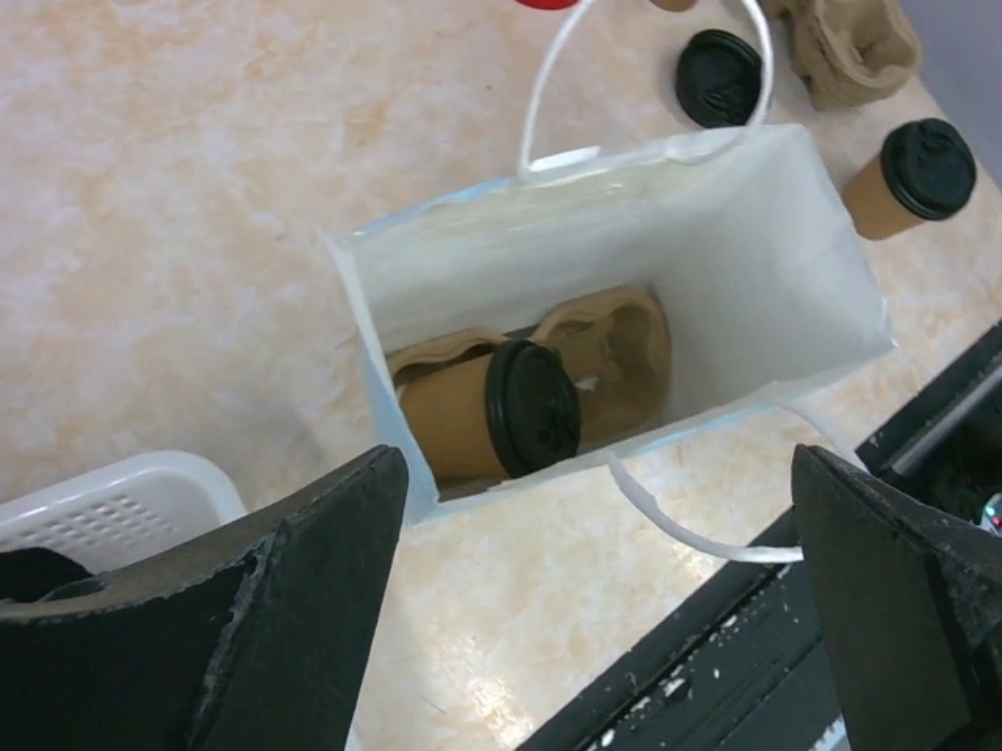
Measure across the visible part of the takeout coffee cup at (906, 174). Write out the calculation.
Physical span ≈ 8.0 cm
Edges: (892, 131), (922, 222)
Span in the image = √((922 − 892)² + (222 − 131)²) = 96 px
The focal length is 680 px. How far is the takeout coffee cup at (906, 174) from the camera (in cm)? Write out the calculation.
Distance = focal length × physical span ÷ span in the image = 680 × 8.0 ÷ 96 = 56.7 cm
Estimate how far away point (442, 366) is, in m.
0.441
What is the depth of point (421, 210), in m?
0.264
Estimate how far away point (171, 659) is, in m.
0.068
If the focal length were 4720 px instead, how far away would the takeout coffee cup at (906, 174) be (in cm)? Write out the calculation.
Distance = focal length × physical span ÷ span in the image = 4720 × 8.0 ÷ 96 = 393.3 cm
